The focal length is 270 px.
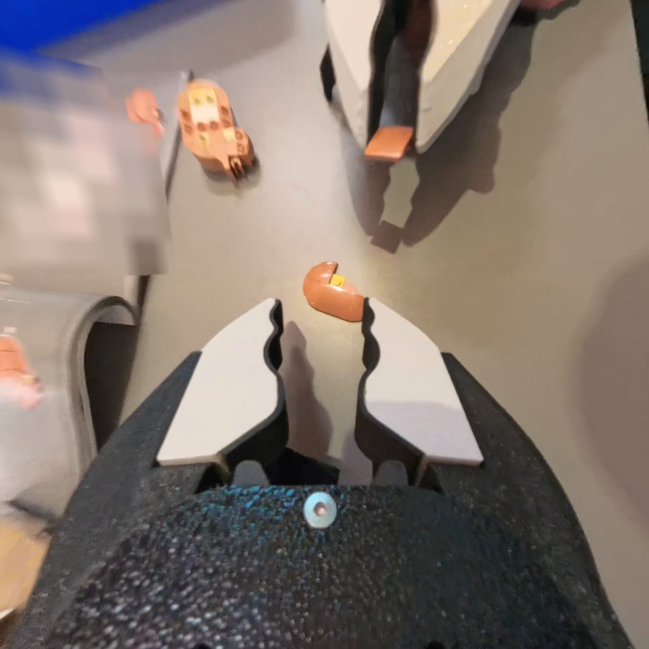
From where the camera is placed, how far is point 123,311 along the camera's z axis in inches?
6.57

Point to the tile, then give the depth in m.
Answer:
(388, 140), 0.113 m

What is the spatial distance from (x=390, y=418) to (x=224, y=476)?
0.042 m

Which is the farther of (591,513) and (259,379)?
(591,513)

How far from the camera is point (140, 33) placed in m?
0.221

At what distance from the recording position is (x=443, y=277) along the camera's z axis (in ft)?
0.532

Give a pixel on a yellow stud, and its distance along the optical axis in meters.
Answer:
[338, 281], 0.164 meters

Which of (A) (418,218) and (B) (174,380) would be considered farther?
(A) (418,218)

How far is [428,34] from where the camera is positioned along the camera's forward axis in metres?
0.144

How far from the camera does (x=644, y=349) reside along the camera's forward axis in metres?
0.145

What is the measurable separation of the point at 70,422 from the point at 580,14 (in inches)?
15.72

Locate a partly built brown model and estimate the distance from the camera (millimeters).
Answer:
[214, 129], 171 millimeters

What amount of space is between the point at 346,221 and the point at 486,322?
4.06 inches

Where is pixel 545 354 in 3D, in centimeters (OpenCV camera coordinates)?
(12.1, 1.7, 14.9)

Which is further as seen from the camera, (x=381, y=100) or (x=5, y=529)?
(x=5, y=529)

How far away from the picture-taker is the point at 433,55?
95 mm

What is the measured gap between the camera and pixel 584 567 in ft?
0.150

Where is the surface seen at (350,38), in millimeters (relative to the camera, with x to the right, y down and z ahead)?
(10, -110, 105)

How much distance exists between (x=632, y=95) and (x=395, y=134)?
179 millimetres

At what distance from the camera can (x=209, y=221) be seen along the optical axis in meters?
0.185
